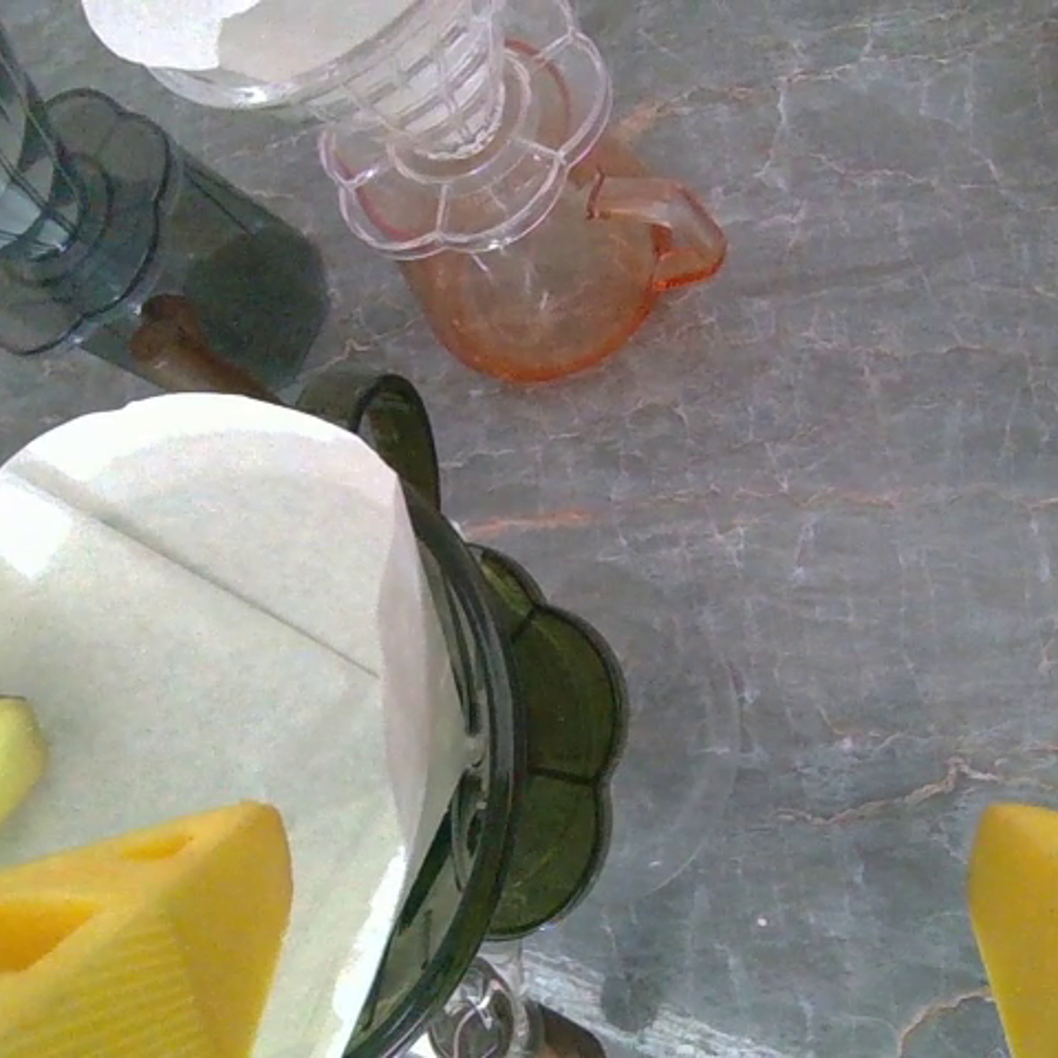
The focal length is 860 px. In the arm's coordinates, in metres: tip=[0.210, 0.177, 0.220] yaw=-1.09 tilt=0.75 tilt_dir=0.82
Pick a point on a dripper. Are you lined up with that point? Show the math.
Dripper: pixel (477, 166)
Where the gripper would land if lowered vertically: (814, 769)
Error right in the image: about -0.080 m
Error up in the image: about 0.177 m
Image right, in the arm's axes = (cos(yaw), sin(yaw)) = (cos(-1.09), sin(-1.09)) = (0.462, -0.887)
Image up, in the arm's axes = (-sin(yaw), cos(yaw)) = (0.887, 0.462)
Move = error right * image right + error up * image up = -0.080 * (0.462, -0.887) + 0.177 * (0.887, 0.462) = (0.120, 0.153) m
Goal = tip + move = (0.210, 0.177) + (0.120, 0.153) = (0.330, 0.330) m
Distance to move = sqrt(0.120^2 + 0.153^2) = 0.194 m
Lined up (within 0.02 m)? 0.194 >= 0.02, so no
